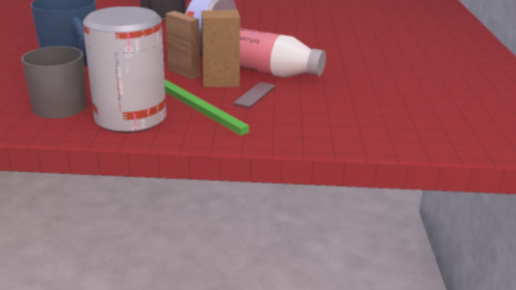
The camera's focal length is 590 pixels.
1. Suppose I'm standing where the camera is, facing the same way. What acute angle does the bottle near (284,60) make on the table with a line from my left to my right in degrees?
25
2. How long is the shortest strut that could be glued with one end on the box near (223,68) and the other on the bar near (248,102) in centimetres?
1.9
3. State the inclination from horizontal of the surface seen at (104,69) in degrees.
90
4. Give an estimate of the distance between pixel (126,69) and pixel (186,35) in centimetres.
15.7
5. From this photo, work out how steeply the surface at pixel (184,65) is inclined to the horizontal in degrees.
90
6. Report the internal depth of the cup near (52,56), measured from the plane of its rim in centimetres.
5.1
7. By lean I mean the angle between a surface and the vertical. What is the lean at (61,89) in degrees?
2
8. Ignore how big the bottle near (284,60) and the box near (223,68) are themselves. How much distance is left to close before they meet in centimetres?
0.6
